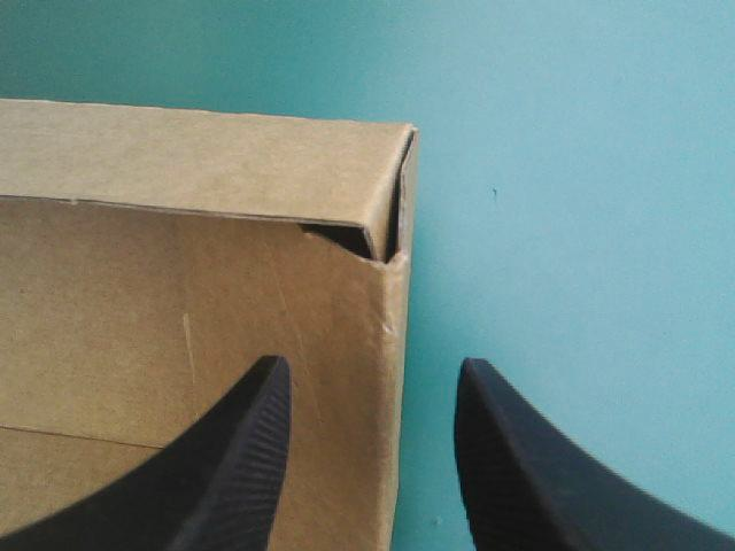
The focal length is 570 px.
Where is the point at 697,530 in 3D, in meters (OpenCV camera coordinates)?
(0.037, 0.032, 0.064)

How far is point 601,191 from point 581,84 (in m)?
0.059

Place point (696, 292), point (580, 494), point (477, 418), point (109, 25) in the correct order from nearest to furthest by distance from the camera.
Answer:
1. point (580, 494)
2. point (477, 418)
3. point (696, 292)
4. point (109, 25)

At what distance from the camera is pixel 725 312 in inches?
11.22

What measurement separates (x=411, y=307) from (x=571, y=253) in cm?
8.7

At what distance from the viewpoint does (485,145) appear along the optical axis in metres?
0.308

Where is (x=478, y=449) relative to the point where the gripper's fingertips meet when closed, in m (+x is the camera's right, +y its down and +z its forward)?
(0.019, 0.004, -0.021)

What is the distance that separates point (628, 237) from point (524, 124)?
0.262 ft

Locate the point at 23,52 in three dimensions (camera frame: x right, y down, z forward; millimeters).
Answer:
(-206, -118, 344)

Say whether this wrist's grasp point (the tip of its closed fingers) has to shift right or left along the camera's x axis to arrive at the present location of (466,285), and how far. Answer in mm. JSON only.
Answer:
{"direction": "right", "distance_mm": 52}

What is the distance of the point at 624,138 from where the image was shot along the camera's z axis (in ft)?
0.984

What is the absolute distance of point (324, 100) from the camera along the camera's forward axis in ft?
1.055

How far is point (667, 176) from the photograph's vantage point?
0.295 m

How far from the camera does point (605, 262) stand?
294 millimetres

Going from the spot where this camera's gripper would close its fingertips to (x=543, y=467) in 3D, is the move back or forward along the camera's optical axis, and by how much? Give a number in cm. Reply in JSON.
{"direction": "back", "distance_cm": 4.3}

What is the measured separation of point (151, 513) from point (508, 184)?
0.267 m

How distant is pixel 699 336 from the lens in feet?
0.934

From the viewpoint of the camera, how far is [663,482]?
0.278 metres

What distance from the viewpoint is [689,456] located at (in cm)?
27.9

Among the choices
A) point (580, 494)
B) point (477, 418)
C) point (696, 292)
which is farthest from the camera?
point (696, 292)

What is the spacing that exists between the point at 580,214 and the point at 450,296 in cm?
8.0

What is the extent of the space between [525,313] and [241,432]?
9.12 inches

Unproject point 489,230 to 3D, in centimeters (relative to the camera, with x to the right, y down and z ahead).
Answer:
(6.6, -1.0, 30.2)

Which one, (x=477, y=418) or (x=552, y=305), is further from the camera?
(x=552, y=305)

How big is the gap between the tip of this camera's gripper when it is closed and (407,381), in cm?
18.0

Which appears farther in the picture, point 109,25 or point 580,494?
point 109,25

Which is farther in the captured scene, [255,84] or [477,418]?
[255,84]
